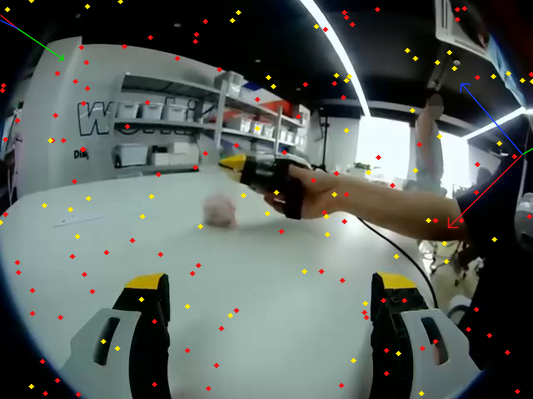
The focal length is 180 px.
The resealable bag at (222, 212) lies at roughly 33.0 cm from the camera.
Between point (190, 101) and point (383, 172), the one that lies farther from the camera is point (190, 101).
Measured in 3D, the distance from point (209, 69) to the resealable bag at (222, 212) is 322.3 cm.
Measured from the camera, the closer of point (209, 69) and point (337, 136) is point (209, 69).
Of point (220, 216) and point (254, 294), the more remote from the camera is point (220, 216).
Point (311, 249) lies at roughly 28.8 cm from the camera.
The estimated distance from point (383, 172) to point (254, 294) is 94.9 cm.
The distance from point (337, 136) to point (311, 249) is 566.8 cm.
